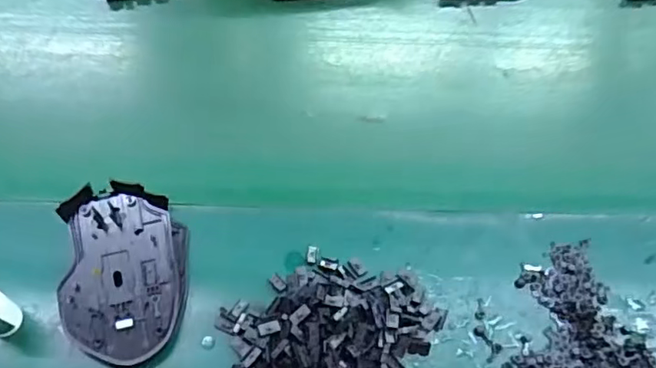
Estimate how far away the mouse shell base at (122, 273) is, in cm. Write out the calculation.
Edges: (123, 181), (123, 367)
Actual size ≈ 12.3 cm
Apparent size = 367 - 181 = 186 px
Focal length ≈ 560 px
Distance = focal length × actual size / apparent size = 560 × 12.3 / 186 = 37.0 cm
